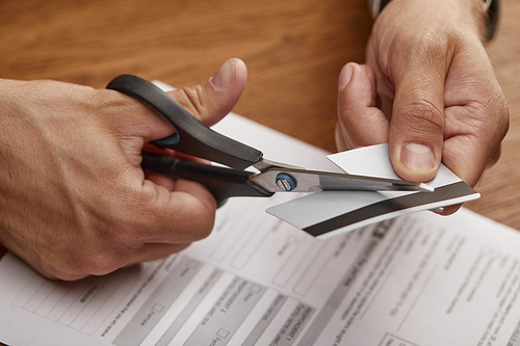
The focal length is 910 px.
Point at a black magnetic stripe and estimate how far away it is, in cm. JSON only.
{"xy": [391, 208], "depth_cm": 39.9}
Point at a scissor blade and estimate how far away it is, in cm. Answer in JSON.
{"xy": [331, 182], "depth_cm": 41.3}
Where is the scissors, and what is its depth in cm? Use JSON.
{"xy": [235, 156], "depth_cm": 44.2}
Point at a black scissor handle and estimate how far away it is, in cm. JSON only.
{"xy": [186, 127], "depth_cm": 44.7}
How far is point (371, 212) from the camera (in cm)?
40.2
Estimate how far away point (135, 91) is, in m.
0.44
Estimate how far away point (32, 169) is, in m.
0.46
